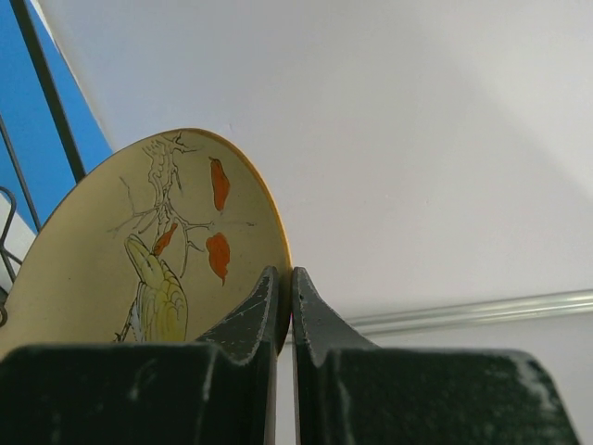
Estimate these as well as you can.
the surface at (170, 203) depth estimate: 19.4 centimetres
the surface at (71, 95) vs the surface at (512, 175) nearer camera: the surface at (71, 95)
distance from camera to the surface at (425, 154): 51.3 centimetres
